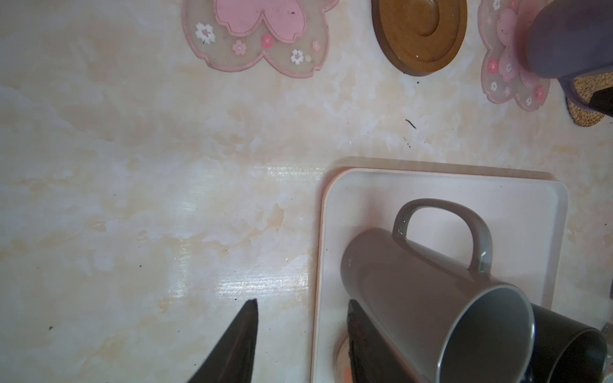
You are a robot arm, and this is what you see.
<question>Measured only along the gripper's pointing direction, how far away from the fingertips is the flat-lying brown disc at (x=420, y=28), in cm?</question>
<answer>20.0 cm</answer>
<question>If the jaws kept going straight ahead, would they pass within 4 cm of the grey cup at (x=454, y=319)?</question>
<answer>no</answer>
<question>I'm aiming for the flat-lying brown disc at (x=420, y=28): left or right from here?</question>
<answer>right</answer>
<question>How far must the jaws travel forward to reach the level of the grey cup at (x=454, y=319), in cm?</question>
<answer>0.9 cm</answer>
